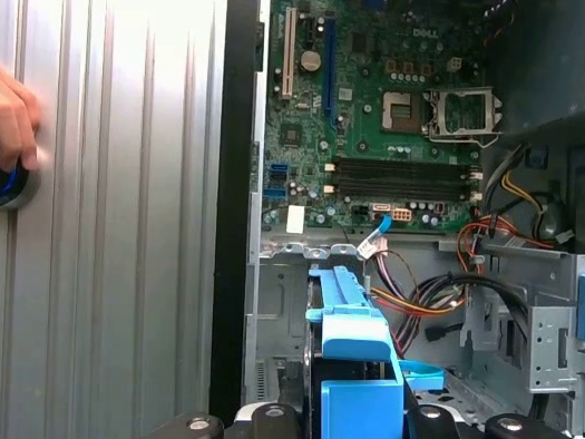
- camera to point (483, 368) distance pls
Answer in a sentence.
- It's roughly 42.4 cm from the lens.
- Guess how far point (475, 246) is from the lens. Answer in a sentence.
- The camera is 42.8 cm from point (475, 246).
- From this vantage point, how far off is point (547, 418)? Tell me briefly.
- 31.9 cm from the camera.
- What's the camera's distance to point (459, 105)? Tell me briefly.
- Depth: 43.8 cm.
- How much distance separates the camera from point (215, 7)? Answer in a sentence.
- The depth is 44.2 cm.
